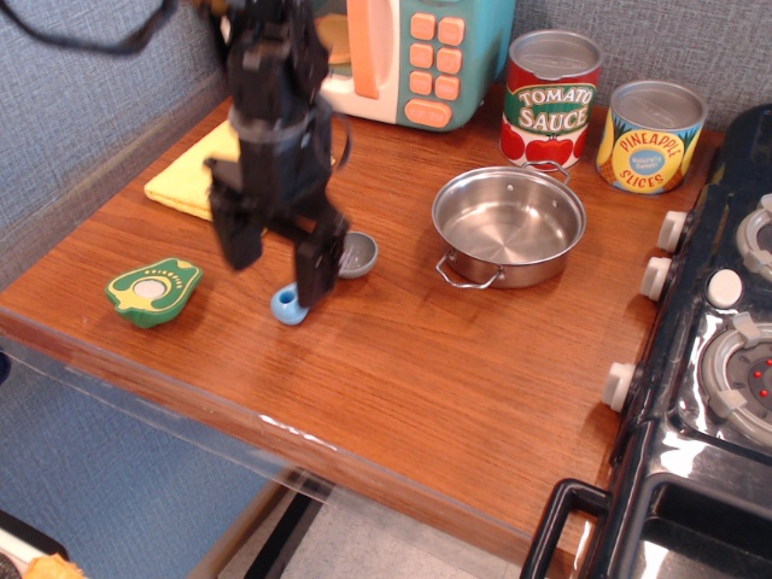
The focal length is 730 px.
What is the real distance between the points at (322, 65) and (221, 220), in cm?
11.1
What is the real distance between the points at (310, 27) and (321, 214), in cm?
9.3
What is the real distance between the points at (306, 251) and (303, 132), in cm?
6.3
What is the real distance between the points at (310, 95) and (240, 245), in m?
0.118
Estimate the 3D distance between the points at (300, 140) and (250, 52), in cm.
5.2
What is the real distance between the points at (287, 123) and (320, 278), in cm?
8.6
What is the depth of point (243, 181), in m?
0.394
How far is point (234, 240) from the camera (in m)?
0.433
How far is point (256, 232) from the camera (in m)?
0.447
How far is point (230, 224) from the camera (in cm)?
42.4
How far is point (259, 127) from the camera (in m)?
0.358
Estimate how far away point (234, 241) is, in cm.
43.3
